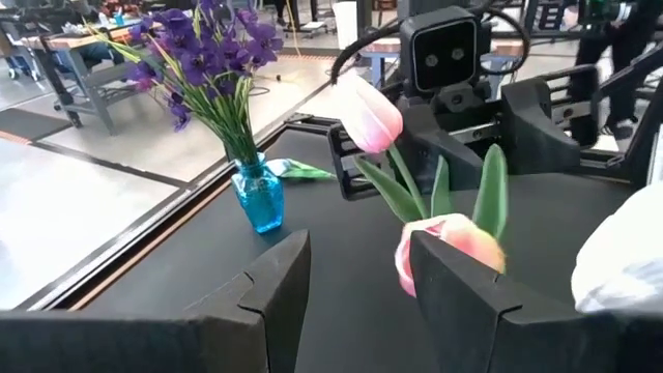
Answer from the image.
Q1. If a wiper moved rightward across the whole photo, which would it pass later, the blue vase or the leaf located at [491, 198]?
A1. the leaf

Q2. Asked to hand over the right-hand one of the two as seen in the picture, which would you give, the blue vase or the leaf?
A2. the leaf

Q3. If you set aside whichever of the blue vase and the leaf is farther from the camera, is the leaf what remains?
A3. yes

Q4. By the rule that equal-sized things look smaller with distance, which of two equal-sized objects at these positions would seem smallest, the blue vase or the leaf?
A4. the blue vase

